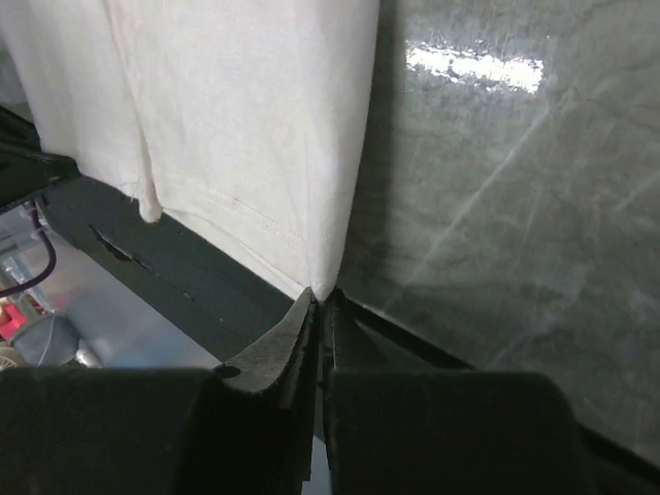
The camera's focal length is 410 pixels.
Estimate the distance between the camera and the spot at pixel column 360, row 83. Give it in cm. No need to be exact. Use a full sentence. The depth of the spot at pixel column 360, row 83 is 10 cm.
Estimate the distance between the camera and the spot at pixel column 308, row 233. Give it in cm. No need to be exact. Use a full sentence. The depth of the spot at pixel column 308, row 233 is 13 cm.
Estimate the distance between the camera and the spot at pixel column 368, row 143. Give it in cm. No need to be exact. Use a full sentence. The depth of the spot at pixel column 368, row 143 is 12 cm.
